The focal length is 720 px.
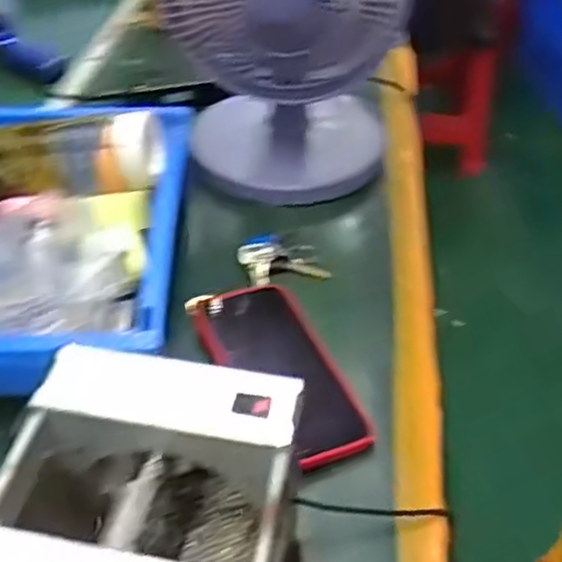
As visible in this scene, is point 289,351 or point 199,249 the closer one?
point 289,351

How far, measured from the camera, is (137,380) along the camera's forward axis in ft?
1.159

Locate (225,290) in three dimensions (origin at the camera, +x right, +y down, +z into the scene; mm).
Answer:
(-46, 8, 603)

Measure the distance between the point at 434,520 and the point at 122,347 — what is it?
0.226 metres

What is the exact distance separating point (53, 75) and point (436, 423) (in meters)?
0.635

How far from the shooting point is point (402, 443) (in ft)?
1.632

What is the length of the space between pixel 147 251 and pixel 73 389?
180 millimetres

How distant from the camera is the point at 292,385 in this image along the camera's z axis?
34.9cm

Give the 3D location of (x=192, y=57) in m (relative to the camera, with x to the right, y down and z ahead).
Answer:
(-0.079, -0.200, 0.637)

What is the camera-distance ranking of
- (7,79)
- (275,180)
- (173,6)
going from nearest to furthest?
(173,6), (275,180), (7,79)

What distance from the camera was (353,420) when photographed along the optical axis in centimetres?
50.3

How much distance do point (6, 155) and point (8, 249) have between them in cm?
7.9

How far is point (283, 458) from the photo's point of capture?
1.057 feet

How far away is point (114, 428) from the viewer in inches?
13.57

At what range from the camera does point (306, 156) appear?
72.0 cm

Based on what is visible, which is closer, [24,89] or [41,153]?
[41,153]

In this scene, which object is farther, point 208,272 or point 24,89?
point 24,89

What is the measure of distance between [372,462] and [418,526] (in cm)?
5.4

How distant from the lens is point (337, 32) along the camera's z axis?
1.980 feet

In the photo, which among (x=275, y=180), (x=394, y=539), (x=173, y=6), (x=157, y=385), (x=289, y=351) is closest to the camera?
(x=157, y=385)

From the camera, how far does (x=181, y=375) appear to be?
35.3 cm

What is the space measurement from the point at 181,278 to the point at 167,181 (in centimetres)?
8.7

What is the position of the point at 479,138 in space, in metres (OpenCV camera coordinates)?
(0.568, -0.409, 2.048)
